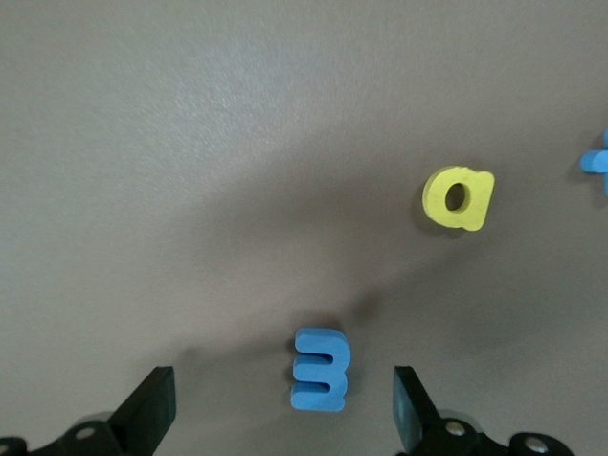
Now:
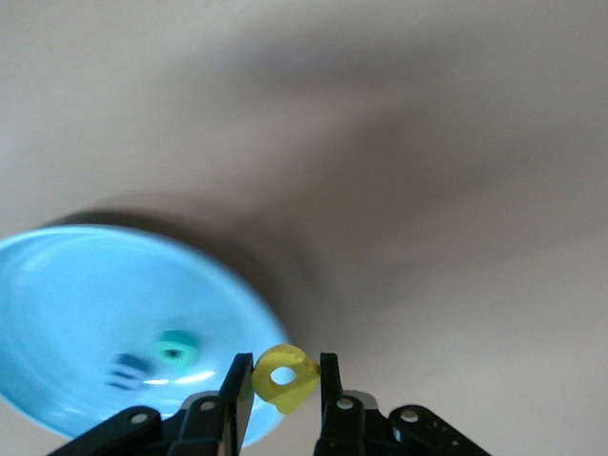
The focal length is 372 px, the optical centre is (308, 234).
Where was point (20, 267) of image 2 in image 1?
out of view
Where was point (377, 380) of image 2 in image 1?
out of view
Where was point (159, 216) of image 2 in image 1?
out of view
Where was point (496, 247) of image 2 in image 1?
[29, 337]
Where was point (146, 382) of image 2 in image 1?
out of view
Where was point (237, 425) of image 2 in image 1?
on the gripper
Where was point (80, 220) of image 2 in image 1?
out of view
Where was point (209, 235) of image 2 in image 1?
out of view
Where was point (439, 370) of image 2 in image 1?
out of view
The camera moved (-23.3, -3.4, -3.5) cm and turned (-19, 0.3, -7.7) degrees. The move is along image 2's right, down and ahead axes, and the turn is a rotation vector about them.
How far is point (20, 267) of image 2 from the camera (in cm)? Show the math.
In image 1: out of view, so can't triangulate
Depth ≈ 20.7 cm
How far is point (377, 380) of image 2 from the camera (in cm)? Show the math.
In image 1: out of view, so can't triangulate
Depth ≈ 26.3 cm
